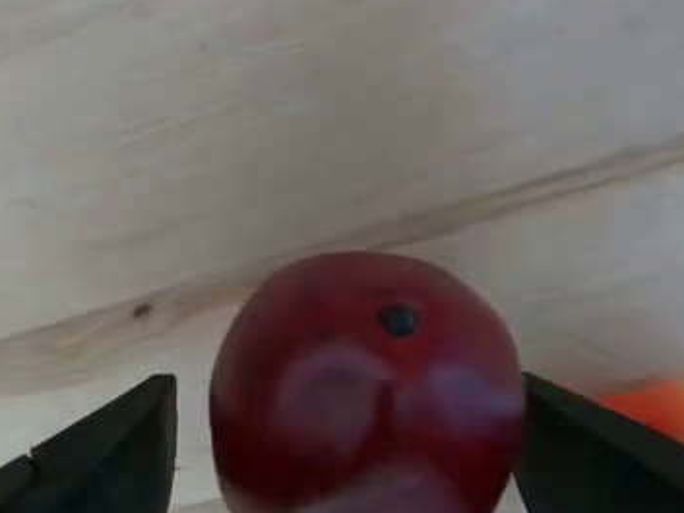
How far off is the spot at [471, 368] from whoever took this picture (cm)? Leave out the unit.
7.8
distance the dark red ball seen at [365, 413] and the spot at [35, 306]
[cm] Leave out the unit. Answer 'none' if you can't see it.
6.9
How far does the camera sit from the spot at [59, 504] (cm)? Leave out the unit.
5.9
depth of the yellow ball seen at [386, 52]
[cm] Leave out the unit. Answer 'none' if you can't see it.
none
